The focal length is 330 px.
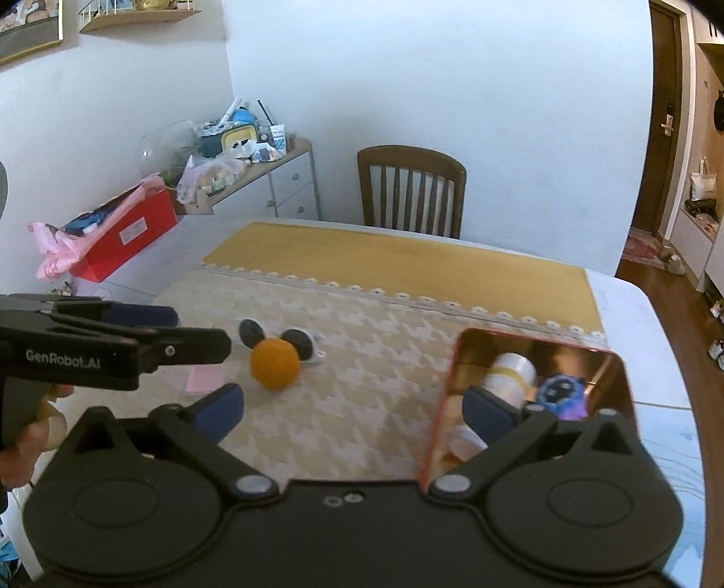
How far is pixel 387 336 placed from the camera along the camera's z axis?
0.399m

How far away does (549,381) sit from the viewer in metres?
0.263

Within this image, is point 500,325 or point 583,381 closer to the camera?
point 583,381

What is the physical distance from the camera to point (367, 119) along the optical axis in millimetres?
1084

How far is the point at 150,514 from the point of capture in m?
0.042

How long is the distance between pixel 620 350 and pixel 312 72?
4.149 ft

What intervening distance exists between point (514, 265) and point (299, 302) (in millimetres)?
339

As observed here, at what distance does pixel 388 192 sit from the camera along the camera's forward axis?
48.82 inches

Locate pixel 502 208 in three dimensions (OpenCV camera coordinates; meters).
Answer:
(0.545, -0.368, 1.110)

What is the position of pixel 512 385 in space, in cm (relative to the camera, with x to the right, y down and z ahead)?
(13.8, 6.6, 26.5)

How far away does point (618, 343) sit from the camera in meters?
0.347

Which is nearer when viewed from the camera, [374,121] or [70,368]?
[70,368]

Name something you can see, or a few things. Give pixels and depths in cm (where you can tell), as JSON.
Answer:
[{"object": "white-and-yellow bottle", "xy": [514, 373], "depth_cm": 27.3}, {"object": "red tin box", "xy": [441, 398]}, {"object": "wooden chair", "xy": [412, 192], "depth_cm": 116.6}, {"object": "cluttered sideboard", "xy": [254, 168], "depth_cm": 103.0}, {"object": "blue-purple toy", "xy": [561, 396], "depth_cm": 24.5}, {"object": "orange ball", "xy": [275, 364], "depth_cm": 33.0}]

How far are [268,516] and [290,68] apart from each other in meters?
1.392

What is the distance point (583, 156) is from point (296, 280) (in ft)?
3.464

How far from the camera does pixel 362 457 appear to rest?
282 millimetres

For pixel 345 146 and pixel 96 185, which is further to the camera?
pixel 345 146

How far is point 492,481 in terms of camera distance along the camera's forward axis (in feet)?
0.188
